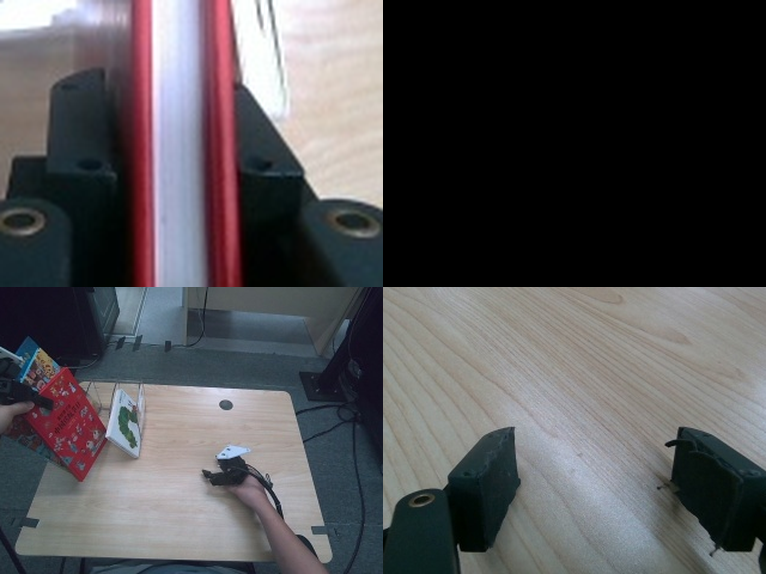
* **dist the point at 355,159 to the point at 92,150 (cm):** 36.8
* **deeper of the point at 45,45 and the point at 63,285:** point at 45,45
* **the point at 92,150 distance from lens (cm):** 8.6
